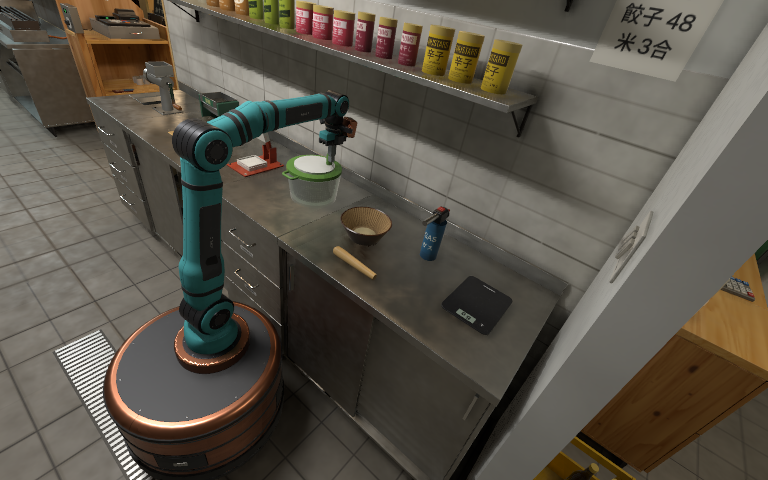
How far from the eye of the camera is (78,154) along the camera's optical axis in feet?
10.498

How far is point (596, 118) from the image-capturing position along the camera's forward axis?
39.90 inches

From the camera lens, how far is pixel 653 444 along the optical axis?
1.465m

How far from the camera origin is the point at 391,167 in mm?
1557

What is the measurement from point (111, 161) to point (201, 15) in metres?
1.095

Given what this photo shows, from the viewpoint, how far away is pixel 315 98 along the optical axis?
121.2 cm

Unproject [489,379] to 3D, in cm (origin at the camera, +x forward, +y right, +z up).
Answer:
(94.3, 28.3, -37.4)

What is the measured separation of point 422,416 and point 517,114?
1.086 m

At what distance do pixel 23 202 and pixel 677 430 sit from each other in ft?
13.341

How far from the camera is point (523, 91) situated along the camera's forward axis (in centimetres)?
110.7

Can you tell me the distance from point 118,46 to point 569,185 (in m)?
4.244

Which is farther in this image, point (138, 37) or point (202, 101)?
point (138, 37)

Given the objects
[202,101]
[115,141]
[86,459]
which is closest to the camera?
[86,459]

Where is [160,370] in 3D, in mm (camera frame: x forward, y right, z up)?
(1246, -792, -462)

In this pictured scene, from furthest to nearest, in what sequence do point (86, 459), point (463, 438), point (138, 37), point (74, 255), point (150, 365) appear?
point (138, 37) > point (74, 255) > point (86, 459) > point (150, 365) > point (463, 438)

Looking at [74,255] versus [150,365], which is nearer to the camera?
[150,365]

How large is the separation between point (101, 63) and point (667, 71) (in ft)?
14.434

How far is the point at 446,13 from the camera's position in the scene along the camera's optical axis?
3.817 feet

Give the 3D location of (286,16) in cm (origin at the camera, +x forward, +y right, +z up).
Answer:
(141.9, -39.3, 90.1)

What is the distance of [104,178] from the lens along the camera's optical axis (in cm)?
295.2

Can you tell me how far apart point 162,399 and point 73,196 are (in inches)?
94.42

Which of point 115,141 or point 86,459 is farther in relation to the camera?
point 115,141

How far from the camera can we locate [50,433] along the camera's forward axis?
142.1 cm
